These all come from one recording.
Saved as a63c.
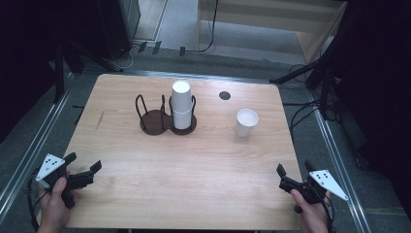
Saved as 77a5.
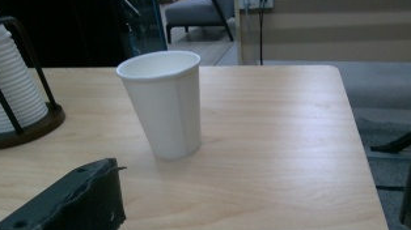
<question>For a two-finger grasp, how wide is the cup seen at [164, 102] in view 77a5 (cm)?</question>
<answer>roughly 6.0 centimeters</answer>
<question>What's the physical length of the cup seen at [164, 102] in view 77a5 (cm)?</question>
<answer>About 10.8 centimeters, I think.</answer>
